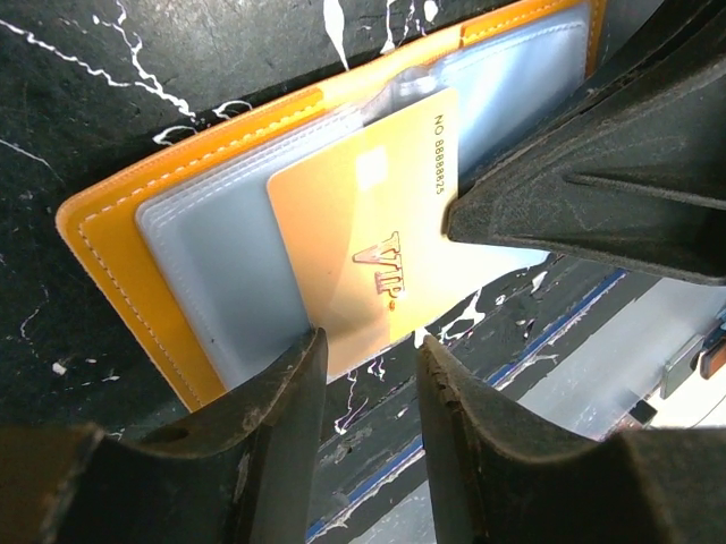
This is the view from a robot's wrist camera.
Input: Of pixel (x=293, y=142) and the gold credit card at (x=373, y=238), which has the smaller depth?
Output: pixel (x=293, y=142)
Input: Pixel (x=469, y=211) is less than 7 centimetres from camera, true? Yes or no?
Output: no
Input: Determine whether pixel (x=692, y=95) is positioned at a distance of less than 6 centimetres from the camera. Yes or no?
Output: no
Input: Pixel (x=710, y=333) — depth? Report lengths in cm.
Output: 69.7 centimetres
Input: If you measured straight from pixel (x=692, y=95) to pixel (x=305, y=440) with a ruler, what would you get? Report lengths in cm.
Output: 12.4 centimetres
